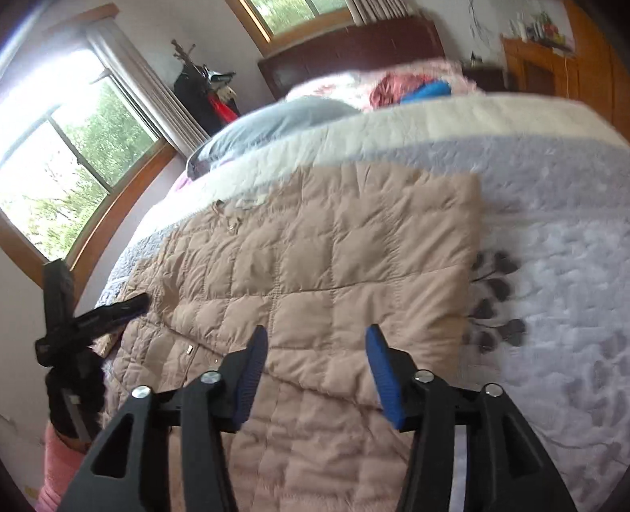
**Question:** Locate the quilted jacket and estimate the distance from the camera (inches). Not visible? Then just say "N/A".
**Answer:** column 316, row 266, 8.5 in

